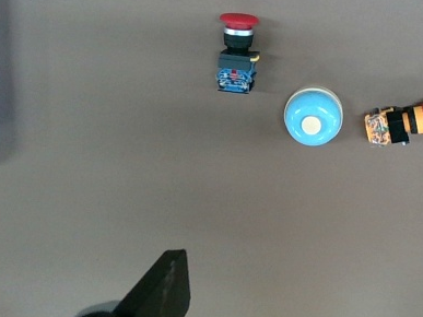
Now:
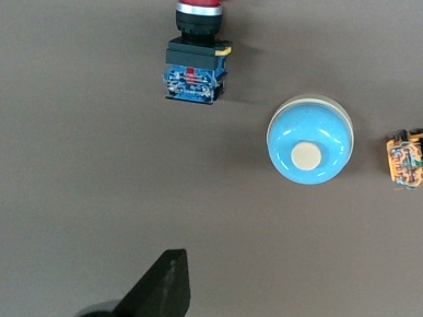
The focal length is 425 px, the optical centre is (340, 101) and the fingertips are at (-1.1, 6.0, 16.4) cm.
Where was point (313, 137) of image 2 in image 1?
[315, 113]
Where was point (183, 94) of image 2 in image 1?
[229, 87]
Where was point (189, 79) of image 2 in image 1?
[233, 77]
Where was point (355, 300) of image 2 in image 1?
[345, 229]
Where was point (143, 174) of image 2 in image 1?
[199, 144]
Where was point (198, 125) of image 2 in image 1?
[238, 108]
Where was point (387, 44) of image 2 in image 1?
[363, 50]
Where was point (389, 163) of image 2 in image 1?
[366, 129]
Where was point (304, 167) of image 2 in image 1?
[310, 134]
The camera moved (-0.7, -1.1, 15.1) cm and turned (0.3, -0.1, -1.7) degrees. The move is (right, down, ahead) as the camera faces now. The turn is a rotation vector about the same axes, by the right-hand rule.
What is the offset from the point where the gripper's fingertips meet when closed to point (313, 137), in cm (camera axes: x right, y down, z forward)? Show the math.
Match in image 1: (315, 113)
Lens distortion: small
With the camera's turn undone = (315, 113) rotated by (-0.3, 0.1, 1.7) degrees = (315, 114)
Parallax in y = 114 − 137 = -23 px
Pixels from centre = 114 − 101 = 13 px
Depth = (focal length × move down − pixels from centre × move ahead) / parallax = (425 × (-1.1) − 13 × 15.1) / (-23) = (-467.5 − 196.3) / (-23) = -663.8 / (-23) = 28.9 cm
Right of the camera = (x − centre x) × depth / focal length = (313 − 340) × 28.9 / 425 = -1.8 cm
Down from the camera = (y − centre y) × depth / focal length = (137 − 101) × 28.9 / 425 = 2.4 cm
From the fingertips = (right, down, depth) − fingertips = (-1.8, 2.4, 28.9) − (-1.1, 6.0, 16.4) = (-0.7, -3.6, 12.5) cm
Would closing now pinch that exact spot? no
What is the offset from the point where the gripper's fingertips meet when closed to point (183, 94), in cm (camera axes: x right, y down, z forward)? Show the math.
Match in image 1: (229, 87)
Lens distortion: small
With the camera's turn undone = (229, 87) rotated by (-0.3, 0.1, 1.7) degrees = (230, 86)
Parallax in x = 230 − 183 = 47 px
Pixels from centre = 230 − 340 = -110 px
Depth = (focal length × move right − pixels from centre × move ahead) / parallax = (425 × (-0.7) − (-110) × 15.1) / 47 = (-297.5 − (-1661)) / 47 = 1363.5 / 47 = 29.0 cm
Right of the camera = (x − centre x) × depth / focal length = (183 − 340) × 29.0 / 425 = -10.7 cm
Down from the camera = (y − centre y) × depth / focal length = (94 − 101) × 29.0 / 425 = -0.5 cm
From the fingertips = (right, down, depth) − fingertips = (-10.7, -0.5, 29.0) − (-1.1, 6.0, 16.4) = (-9.6, -6.5, 12.6) cm
Would closing now pinch that exact spot? no
